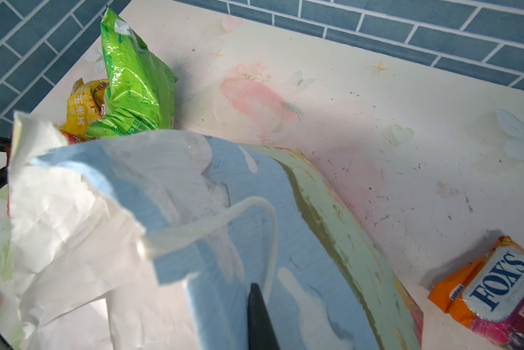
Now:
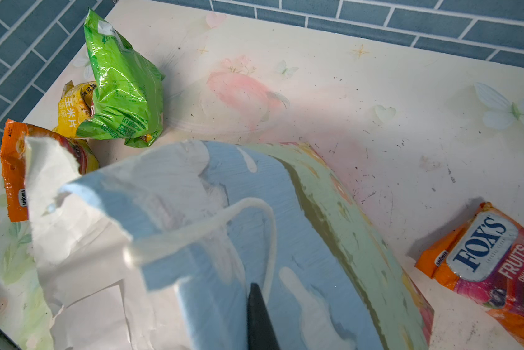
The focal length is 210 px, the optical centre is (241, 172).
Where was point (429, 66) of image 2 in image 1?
[450, 88]
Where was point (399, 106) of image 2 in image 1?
[417, 128]
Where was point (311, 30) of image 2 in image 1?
[329, 42]
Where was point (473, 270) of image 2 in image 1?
[491, 309]
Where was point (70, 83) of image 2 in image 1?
[80, 80]
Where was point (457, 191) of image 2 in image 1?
[474, 221]
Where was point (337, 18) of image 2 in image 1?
[357, 31]
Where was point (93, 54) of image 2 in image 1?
[108, 53]
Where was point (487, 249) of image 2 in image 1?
[507, 288]
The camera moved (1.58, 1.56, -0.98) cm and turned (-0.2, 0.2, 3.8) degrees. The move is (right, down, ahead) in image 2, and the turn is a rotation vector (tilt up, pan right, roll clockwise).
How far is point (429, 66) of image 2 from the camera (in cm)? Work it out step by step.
Match in image 1: (450, 88)
Lens distortion: small, but non-square pixels can throw off triangulation
Depth by eye: about 38.3 cm
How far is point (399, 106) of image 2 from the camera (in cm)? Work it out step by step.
Match in image 1: (417, 128)
Lens distortion: small
With the camera's turn undone = (417, 128) rotated by (0.2, -0.2, -3.8) degrees = (413, 116)
Parallax in x = 413 - 399 = 14 px
Pixels from centre = 413 - 241 = 172 px
Depth = (focal length * move right - pixels from centre * move ahead) / parallax = (210 * 1.58 - 172 * (-0.98)) / 14 = (331.8 - (-168.56)) / 14 = 500.36 / 14 = 35.7 cm
